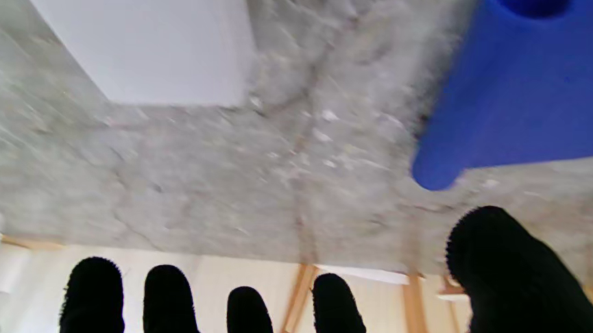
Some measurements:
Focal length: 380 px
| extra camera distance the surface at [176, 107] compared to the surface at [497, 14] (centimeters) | 8.7 |
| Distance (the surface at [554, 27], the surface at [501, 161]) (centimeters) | 10.3 |
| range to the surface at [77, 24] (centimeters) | 11.6 |
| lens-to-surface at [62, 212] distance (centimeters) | 38.3 |
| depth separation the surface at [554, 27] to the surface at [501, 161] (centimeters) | 9.0 |
